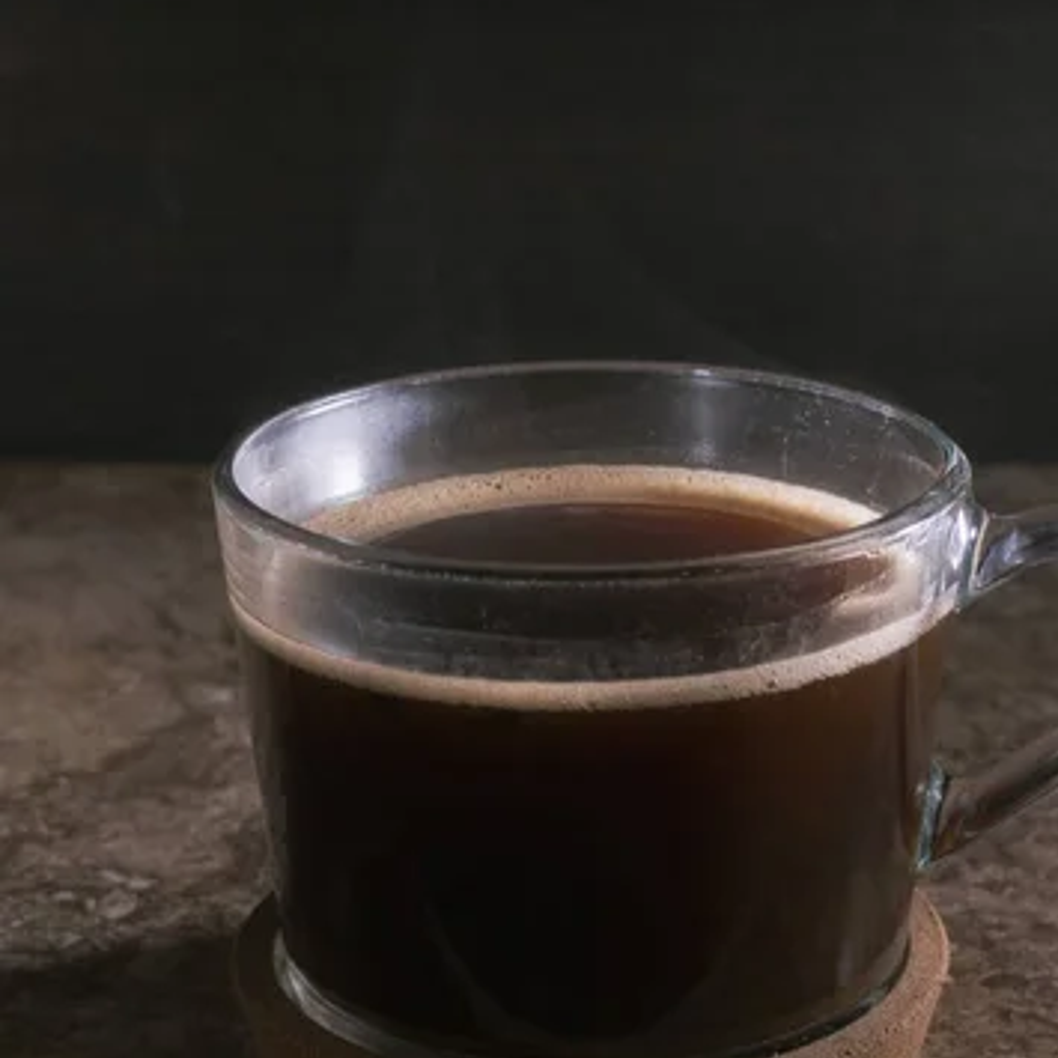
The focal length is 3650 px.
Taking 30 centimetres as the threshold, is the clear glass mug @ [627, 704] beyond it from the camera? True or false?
true
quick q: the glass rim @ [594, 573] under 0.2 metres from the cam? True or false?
false
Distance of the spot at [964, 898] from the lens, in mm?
523 millimetres
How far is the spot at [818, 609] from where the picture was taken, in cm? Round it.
43 centimetres
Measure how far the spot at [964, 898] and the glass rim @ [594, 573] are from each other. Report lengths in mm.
126 millimetres
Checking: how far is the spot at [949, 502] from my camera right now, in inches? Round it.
18 inches
